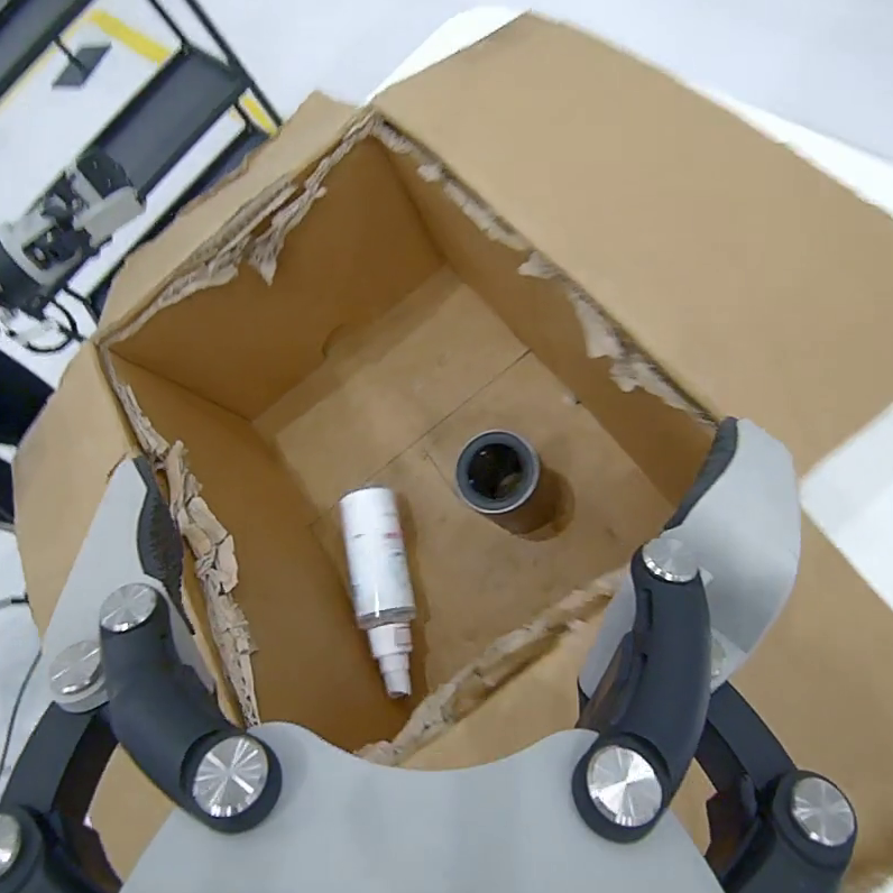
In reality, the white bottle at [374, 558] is 4.1 centimeters wide.
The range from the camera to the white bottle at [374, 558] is 36.5 centimeters.
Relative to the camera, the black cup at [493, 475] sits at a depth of 34.1 centimeters.
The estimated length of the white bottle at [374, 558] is 13.6 centimeters.
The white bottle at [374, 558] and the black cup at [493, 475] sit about 10.0 centimeters from each other.
